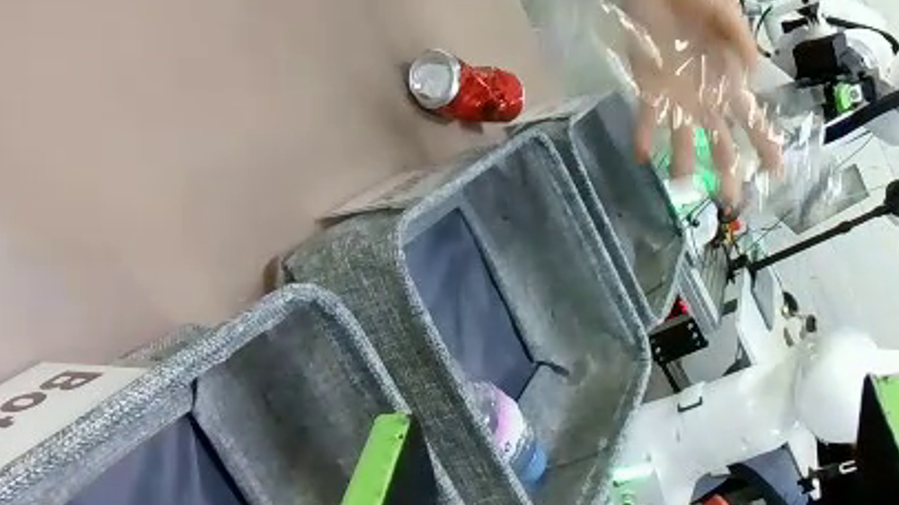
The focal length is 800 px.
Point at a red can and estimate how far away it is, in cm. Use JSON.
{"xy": [450, 87], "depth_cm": 66.4}
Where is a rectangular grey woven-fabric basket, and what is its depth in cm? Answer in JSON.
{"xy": [284, 386], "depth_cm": 34.5}
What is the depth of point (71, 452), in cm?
19.3
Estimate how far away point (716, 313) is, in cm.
222.1
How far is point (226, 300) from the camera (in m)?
0.389
